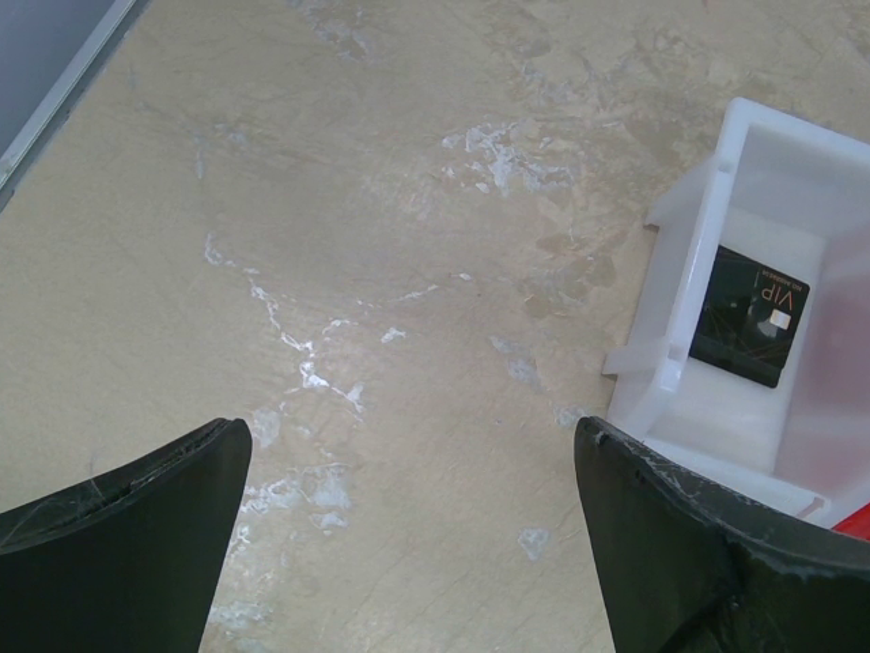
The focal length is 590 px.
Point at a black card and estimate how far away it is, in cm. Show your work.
Pixel: (753, 302)
Edge pixels: (730, 372), (764, 267)
Span in pixels = √((764 - 730)² + (372 - 267)²) = 110 px
Physical span ≈ 6.4 cm
Distance = focal length · physical span / span in pixels = 590 · 6.4 / 110 = 34.3 cm
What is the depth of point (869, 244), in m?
0.304
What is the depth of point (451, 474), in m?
0.312
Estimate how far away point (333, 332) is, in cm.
31.6
